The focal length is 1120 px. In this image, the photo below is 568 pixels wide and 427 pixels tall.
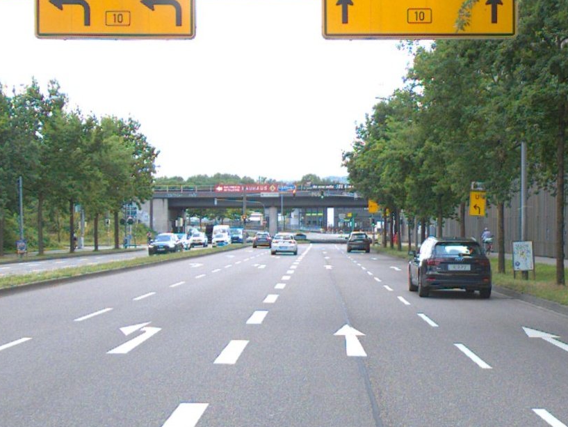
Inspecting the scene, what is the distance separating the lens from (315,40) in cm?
2322

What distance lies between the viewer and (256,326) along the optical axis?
18327mm

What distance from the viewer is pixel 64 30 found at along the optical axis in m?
23.1

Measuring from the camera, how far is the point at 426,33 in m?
22.8

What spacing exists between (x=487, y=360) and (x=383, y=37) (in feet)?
34.6

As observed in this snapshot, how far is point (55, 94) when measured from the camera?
8063 centimetres

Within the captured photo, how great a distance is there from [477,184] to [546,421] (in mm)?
33594

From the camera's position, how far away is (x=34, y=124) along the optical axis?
79.5 metres

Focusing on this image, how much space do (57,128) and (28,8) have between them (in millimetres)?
56381

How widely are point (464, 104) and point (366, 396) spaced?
3194cm

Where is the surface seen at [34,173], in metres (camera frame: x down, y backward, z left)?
(-2.38, -71.83, 15.69)

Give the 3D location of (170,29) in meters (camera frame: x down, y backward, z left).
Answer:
(-3.54, -22.95, 2.28)

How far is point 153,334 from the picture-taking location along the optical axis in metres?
16.6

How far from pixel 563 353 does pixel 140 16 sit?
1210 cm

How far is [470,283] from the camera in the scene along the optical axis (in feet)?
86.2

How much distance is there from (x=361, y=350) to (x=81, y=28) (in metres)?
11.1

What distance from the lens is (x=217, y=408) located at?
9.68 meters

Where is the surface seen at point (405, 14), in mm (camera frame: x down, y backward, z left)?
(-3852, -22816, -2476)
